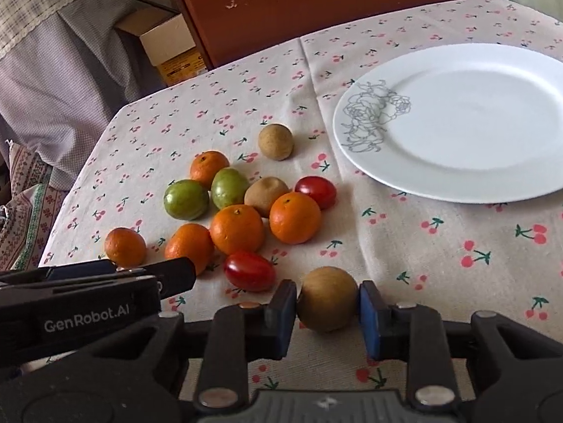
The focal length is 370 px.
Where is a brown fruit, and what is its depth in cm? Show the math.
Position in the image: (329, 290)
Opposite edges: (321, 331), (335, 267)
Size in pixels = sqrt((335 - 321)**2 + (331 - 267)**2) = 66 px
Physical size ~ 2.6 cm
Distance from the camera = focal length * physical size / size in pixels = 370 * 2.6 / 66 = 14.6 cm
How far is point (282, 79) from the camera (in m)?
0.38
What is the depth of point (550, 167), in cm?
18.5
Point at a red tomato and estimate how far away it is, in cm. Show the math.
Position in the image: (247, 270)
Opposite edges: (244, 289), (256, 254)
Size in pixels = sqrt((256 - 244)**2 + (289 - 254)**2) = 37 px
Physical size ~ 2.0 cm
Distance from the camera = focal length * physical size / size in pixels = 370 * 2.0 / 37 = 20.0 cm
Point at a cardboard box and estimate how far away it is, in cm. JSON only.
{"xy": [162, 31], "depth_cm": 56.3}
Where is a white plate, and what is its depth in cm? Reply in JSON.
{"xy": [464, 123], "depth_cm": 24.4}
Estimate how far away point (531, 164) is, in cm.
19.5
